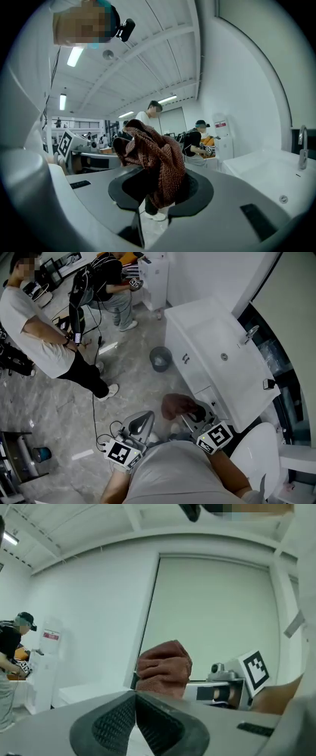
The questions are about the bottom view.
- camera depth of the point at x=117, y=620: 1.21 metres
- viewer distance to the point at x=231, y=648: 1.09 metres
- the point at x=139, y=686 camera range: 0.15 metres
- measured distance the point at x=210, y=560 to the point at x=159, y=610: 1.04 metres
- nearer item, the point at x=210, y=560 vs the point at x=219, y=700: the point at x=219, y=700
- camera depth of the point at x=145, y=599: 1.27 metres
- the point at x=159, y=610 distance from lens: 1.34 metres
